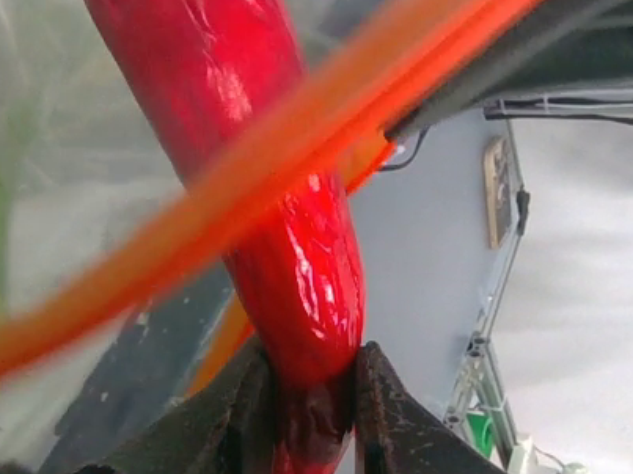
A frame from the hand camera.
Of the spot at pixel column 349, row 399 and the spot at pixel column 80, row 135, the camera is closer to the spot at pixel column 349, row 399.
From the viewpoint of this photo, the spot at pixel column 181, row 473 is 7.3 centimetres away.
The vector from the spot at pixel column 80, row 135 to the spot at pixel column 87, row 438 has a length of 15.9 centimetres.
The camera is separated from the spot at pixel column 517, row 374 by 181.7 centimetres.
